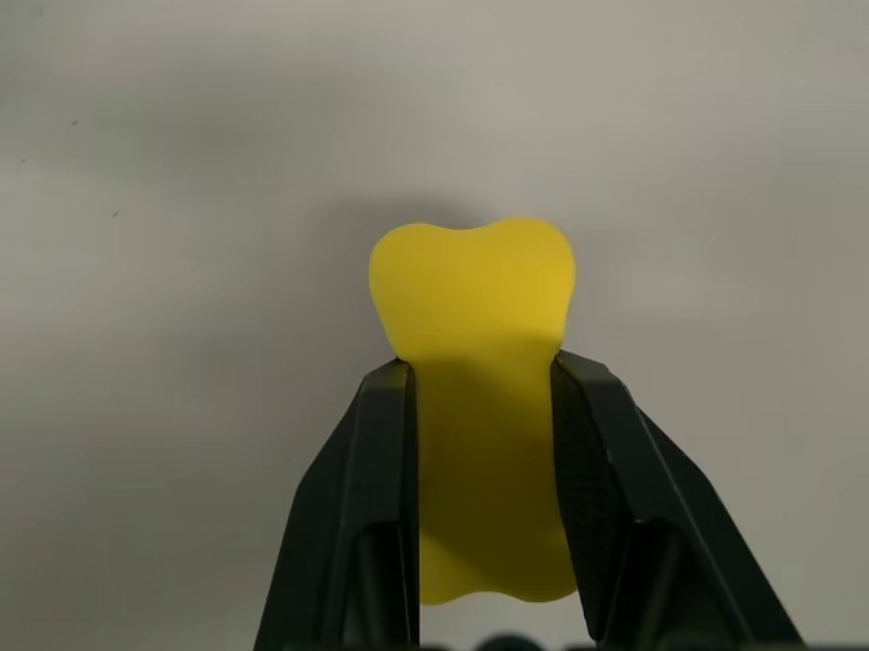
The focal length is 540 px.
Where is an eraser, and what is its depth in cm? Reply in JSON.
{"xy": [471, 297], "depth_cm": 9.1}
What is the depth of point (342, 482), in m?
0.065
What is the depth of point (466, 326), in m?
0.091
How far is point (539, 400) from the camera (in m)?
0.090
